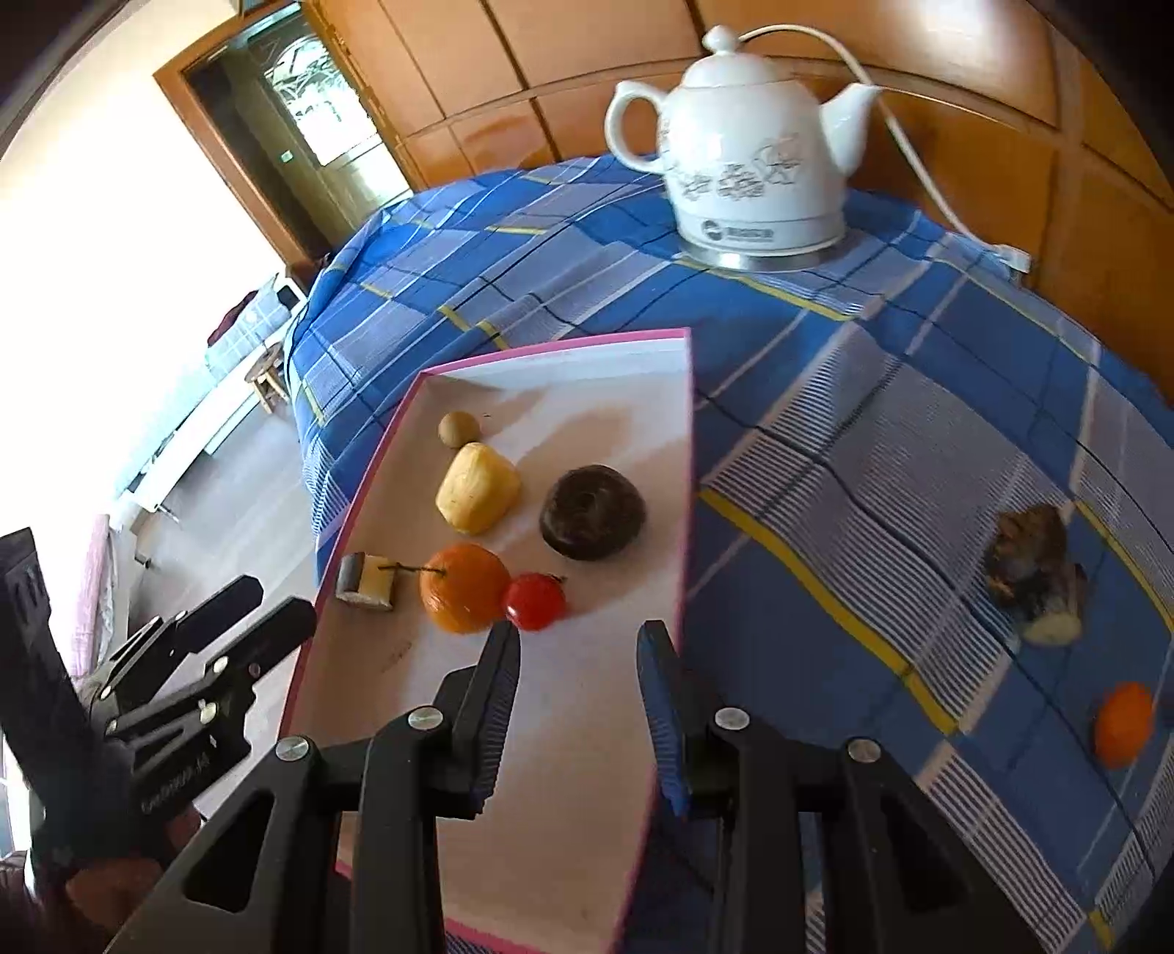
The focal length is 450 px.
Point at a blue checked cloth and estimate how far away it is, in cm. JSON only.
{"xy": [890, 395], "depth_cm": 19.7}
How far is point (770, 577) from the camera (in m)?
0.173
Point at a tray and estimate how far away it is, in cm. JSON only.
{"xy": [544, 872], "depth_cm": 13.9}
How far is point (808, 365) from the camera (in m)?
0.221
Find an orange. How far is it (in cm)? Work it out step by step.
Pixel: (462, 597)
Edge pixels: (427, 612), (503, 564)
Span in pixels = sqrt((503 - 427)^2 + (612 - 564)^2) = 90 px
True span: about 4.0 cm
Distance from the camera = focal length * true span / span in pixels = 450 * 4.0 / 90 = 20.0 cm
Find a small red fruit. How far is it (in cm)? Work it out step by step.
Pixel: (536, 601)
Edge pixels: (504, 609), (563, 592)
Span in pixels = sqrt((563 - 504)^2 + (609 - 592)^2) = 61 px
True span: about 2.5 cm
Distance from the camera = focal length * true span / span in pixels = 450 * 2.5 / 61 = 18.4 cm
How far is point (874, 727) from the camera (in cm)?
13.0
